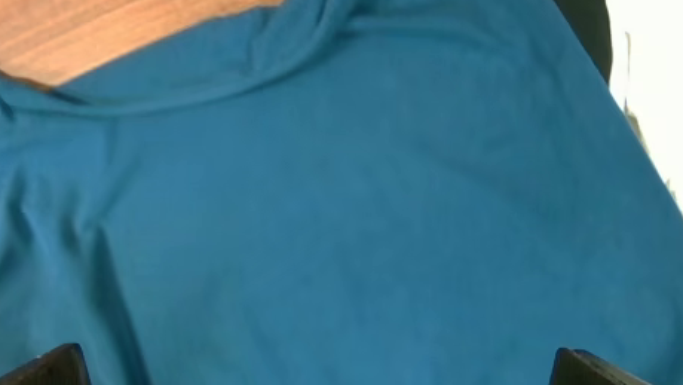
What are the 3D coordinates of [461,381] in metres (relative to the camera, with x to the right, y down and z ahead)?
(0.092, 0.146, 0.374)

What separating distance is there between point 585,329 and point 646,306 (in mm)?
43

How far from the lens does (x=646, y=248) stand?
13.39 inches

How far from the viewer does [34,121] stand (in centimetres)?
45.2

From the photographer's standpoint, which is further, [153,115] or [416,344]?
[153,115]

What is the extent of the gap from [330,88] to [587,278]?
0.244 m

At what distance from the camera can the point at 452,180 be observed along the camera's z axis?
376 mm

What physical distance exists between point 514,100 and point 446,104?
0.050 meters

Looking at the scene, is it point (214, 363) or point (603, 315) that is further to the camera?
point (214, 363)

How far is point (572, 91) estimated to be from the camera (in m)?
0.348

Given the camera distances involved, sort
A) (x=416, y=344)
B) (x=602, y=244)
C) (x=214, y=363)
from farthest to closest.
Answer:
(x=214, y=363), (x=416, y=344), (x=602, y=244)

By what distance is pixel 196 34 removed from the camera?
1.369 ft

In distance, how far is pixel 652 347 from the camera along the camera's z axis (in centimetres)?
34.1

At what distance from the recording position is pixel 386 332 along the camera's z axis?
38.6cm

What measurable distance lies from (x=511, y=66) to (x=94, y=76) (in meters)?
0.365

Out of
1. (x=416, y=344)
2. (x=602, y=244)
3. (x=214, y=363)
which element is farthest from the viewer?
(x=214, y=363)

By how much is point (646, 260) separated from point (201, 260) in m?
0.346

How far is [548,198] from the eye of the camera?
362 millimetres

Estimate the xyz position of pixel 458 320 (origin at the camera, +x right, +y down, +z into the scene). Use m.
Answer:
(0.090, 0.099, 0.375)

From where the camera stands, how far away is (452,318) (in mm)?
376

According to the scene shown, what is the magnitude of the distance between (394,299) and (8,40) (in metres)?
0.442

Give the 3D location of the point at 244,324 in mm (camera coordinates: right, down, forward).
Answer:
(-83, 113, 410)
